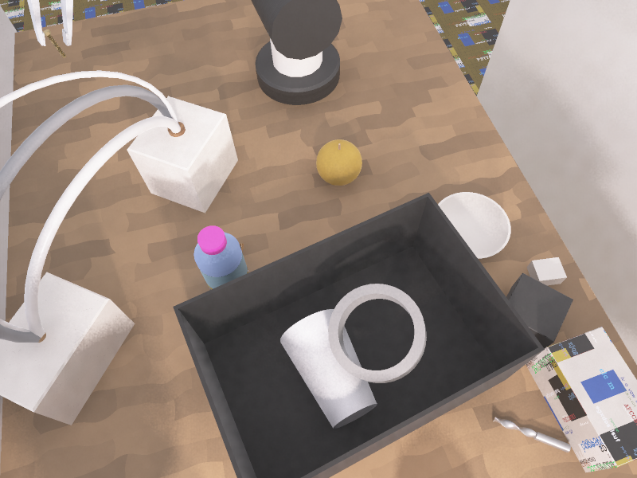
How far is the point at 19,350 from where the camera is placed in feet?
1.686

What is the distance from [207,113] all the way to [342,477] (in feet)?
1.526

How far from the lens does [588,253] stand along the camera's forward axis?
1.097 metres

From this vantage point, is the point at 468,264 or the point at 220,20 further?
the point at 220,20

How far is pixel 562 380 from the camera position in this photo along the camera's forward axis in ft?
1.676

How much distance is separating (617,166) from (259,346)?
2.549ft

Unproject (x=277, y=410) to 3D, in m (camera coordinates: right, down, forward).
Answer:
(-0.046, 0.192, 0.557)

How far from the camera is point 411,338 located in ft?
1.948

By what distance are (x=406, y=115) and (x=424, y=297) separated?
30.5 centimetres

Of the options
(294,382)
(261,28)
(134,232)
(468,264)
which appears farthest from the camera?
(261,28)

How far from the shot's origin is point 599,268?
3.510 feet

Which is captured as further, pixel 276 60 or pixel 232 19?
pixel 232 19

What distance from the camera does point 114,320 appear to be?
1.855 ft

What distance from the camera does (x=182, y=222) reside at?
684mm

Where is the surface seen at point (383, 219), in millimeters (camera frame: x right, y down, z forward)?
(72, -22, 547)

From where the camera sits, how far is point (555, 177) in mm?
1143

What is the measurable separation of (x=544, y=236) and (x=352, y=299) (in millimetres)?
314
